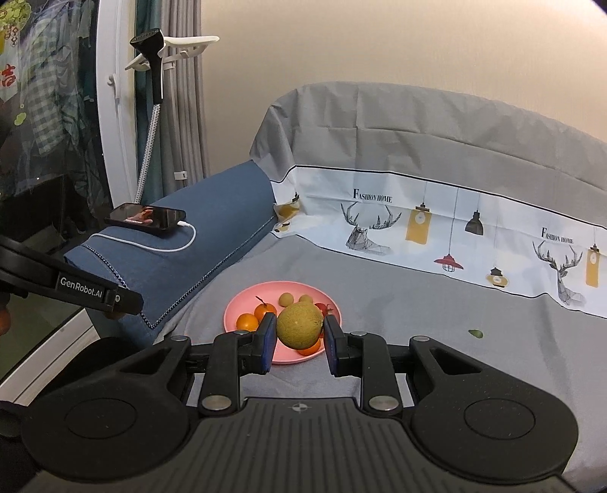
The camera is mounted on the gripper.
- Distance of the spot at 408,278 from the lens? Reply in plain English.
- 61.0 centimeters.
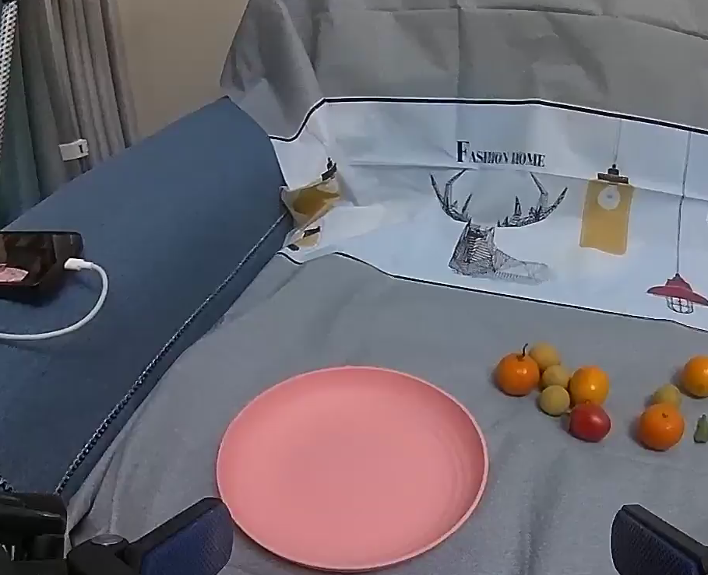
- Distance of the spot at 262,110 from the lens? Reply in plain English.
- 76.0 centimeters.
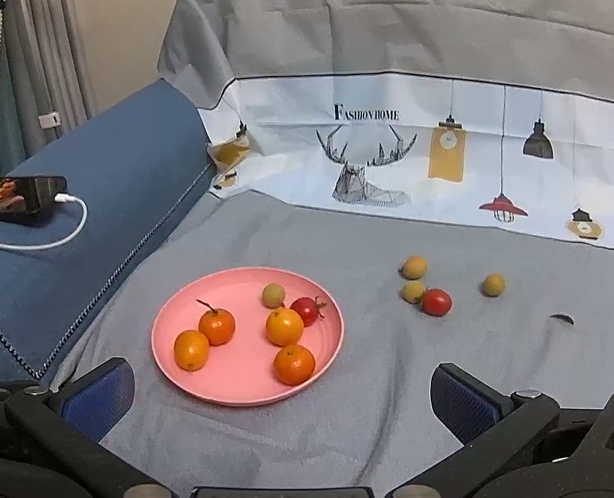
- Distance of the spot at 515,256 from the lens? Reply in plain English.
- 58.1 centimeters.
